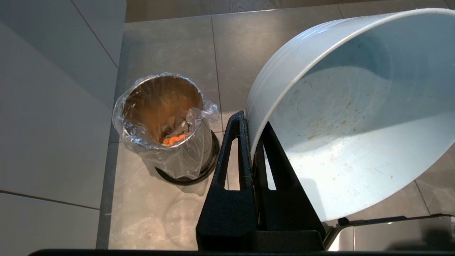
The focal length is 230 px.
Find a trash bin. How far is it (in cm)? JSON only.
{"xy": [163, 114], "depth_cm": 68.2}
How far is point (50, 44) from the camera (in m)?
0.49
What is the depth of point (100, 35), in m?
0.71
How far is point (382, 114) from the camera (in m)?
0.18
